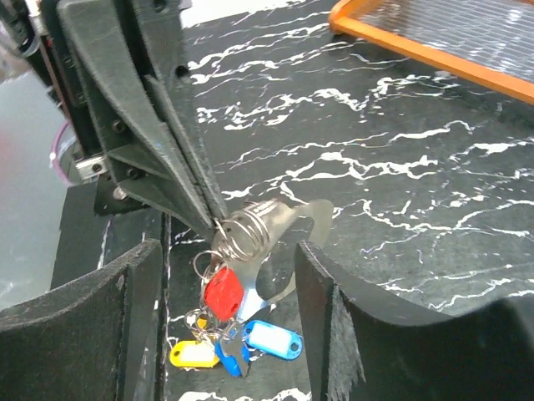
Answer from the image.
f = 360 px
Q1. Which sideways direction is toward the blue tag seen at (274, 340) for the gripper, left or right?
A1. right

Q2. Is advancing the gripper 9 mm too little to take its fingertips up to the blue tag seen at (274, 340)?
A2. yep

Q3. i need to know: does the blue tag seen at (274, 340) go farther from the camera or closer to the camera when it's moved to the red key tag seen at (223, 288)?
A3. closer

